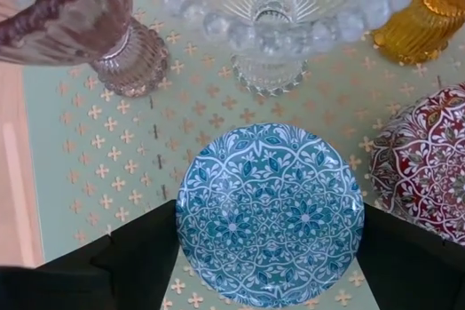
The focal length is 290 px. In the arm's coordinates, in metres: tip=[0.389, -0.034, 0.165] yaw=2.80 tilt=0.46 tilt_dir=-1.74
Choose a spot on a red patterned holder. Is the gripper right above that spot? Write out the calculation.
Red patterned holder: pixel (457, 164)
Where the gripper would land: (264, 213)
Offset right in the image ~ 0.067 m
Offset up in the image ~ 0.017 m
Image right, in the arm's axes = (cos(yaw), sin(yaw)) = (cos(2.80), sin(2.80)) = (-0.942, 0.335)
Image up, in the arm's axes = (-sin(yaw), cos(yaw)) = (-0.335, -0.942)
Move = offset right * image right + offset up * image up = 0.067 * (-0.942, 0.335) + 0.017 * (-0.335, -0.942) = (-0.069, 0.006) m
Goal = tip + move = (0.389, -0.034) + (-0.069, 0.006) = (0.320, -0.028) m
Distance to move = sqrt((-0.069)**2 + 0.006**2) = 0.069 m
Lined up (within 0.02 m)? 0.069 >= 0.02, so no
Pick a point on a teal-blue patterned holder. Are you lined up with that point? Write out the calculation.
Teal-blue patterned holder: pixel (271, 208)
Where the gripper would land: (264, 213)
Offset right in the image ~ 0.002 m
Offset up in the image ~ 0.003 m
Image right, in the arm's axes = (cos(yaw), sin(yaw)) = (cos(2.80), sin(2.80)) = (-0.942, 0.335)
Image up, in the arm's axes = (-sin(yaw), cos(yaw)) = (-0.335, -0.942)
Move = offset right * image right + offset up * image up = 0.002 * (-0.942, 0.335) + 0.003 * (-0.335, -0.942) = (-0.003, -0.002) m
Goal = tip + move = (0.389, -0.034) + (-0.003, -0.002) = (0.386, -0.036) m
Distance to move = sqrt((-0.003)**2 + (-0.002)**2) = 0.004 m
Lined up (within 0.02 m)? 0.004 < 0.02, so yes
